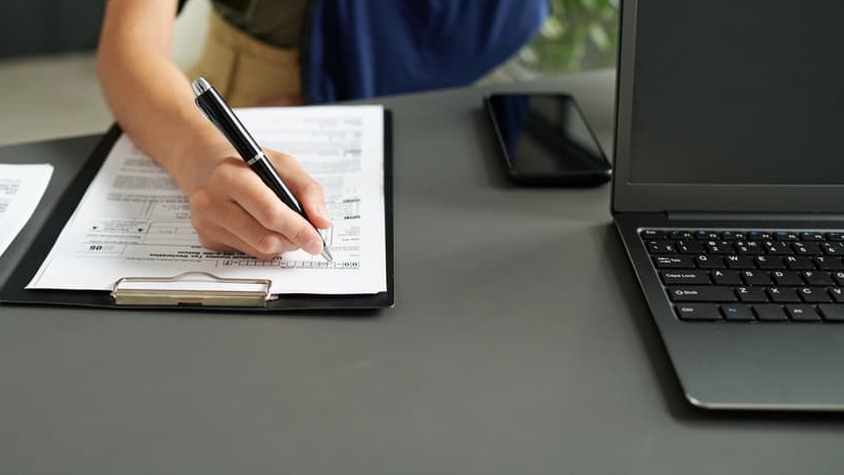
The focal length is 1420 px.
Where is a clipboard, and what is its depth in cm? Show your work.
Position in the image: (181, 283)
Edges: (18, 265), (392, 274)
Span in pixels = sqrt((392 - 18)^2 + (274 - 265)^2) = 374 px
Real span ≈ 22.8 cm
Depth = focal length * real span / span in pixels = 1420 * 22.8 / 374 = 86.6 cm
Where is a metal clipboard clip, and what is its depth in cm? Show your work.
Position in the image: (192, 290)
Edges: (110, 290), (276, 296)
Span in pixels = sqrt((276 - 110)^2 + (296 - 290)^2) = 166 px
Real span ≈ 10.1 cm
Depth = focal length * real span / span in pixels = 1420 * 10.1 / 166 = 86.4 cm
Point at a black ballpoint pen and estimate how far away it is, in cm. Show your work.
Position in the image: (247, 147)
Edges: (194, 80), (333, 259)
Span in pixels = sqrt((333 - 194)^2 + (259 - 80)^2) = 227 px
Real span ≈ 14.6 cm
Depth = focal length * real span / span in pixels = 1420 * 14.6 / 227 = 91.3 cm
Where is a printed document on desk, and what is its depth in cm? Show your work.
Position in the image: (168, 237)
Edges: (37, 271), (383, 185)
Span in pixels = sqrt((383 - 37)^2 + (271 - 185)^2) = 357 px
Real span ≈ 23.8 cm
Depth = focal length * real span / span in pixels = 1420 * 23.8 / 357 = 94.7 cm
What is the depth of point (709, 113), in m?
0.919
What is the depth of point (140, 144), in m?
1.052
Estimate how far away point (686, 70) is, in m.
0.915
